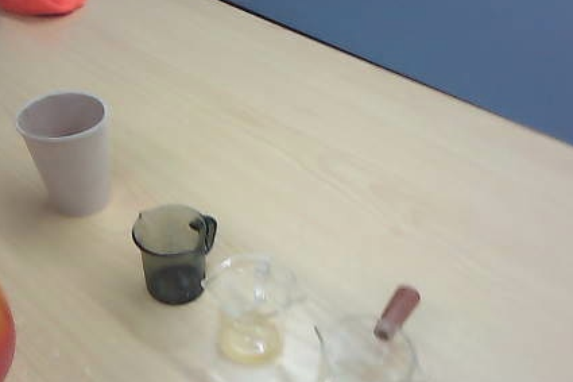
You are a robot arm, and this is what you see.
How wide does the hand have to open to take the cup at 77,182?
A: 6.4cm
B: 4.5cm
A
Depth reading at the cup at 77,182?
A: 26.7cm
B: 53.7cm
B
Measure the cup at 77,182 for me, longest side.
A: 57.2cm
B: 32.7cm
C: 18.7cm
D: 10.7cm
D
